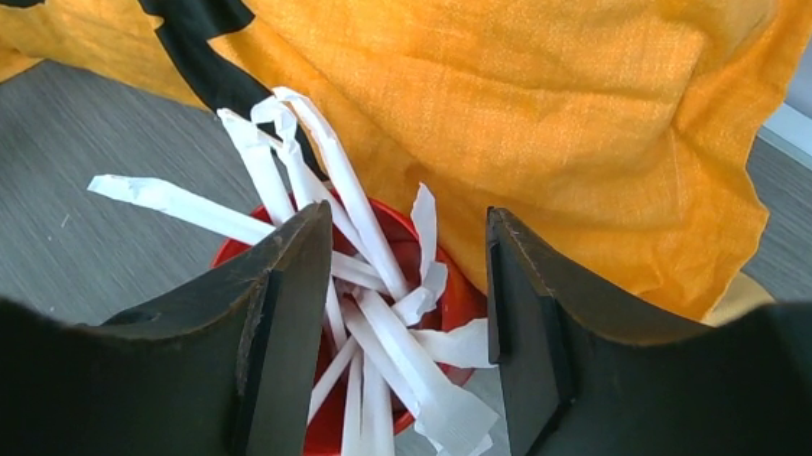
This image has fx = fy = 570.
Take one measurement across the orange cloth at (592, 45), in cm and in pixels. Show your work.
Real size ~ 22.2 cm
Endpoints: (257, 16), (795, 63)
Apparent size = sqrt((795 - 257)**2 + (63 - 16)**2) = 540 px
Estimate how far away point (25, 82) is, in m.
0.497
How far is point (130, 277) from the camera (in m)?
0.416
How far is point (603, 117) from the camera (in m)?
0.232
